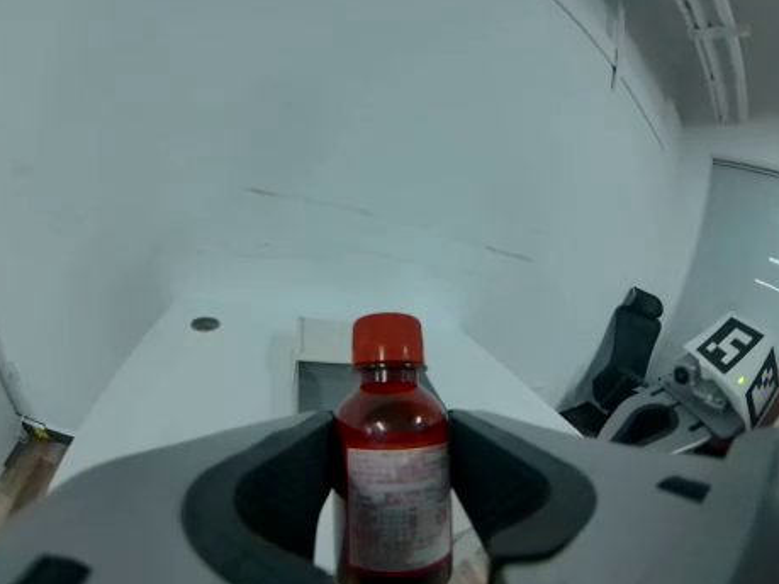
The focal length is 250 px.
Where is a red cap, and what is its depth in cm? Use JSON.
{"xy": [384, 338], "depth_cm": 9.5}
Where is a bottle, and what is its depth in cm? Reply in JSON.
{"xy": [392, 426], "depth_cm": 7.8}
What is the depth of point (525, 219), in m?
0.83
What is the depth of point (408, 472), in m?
0.07
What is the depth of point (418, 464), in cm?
7.4
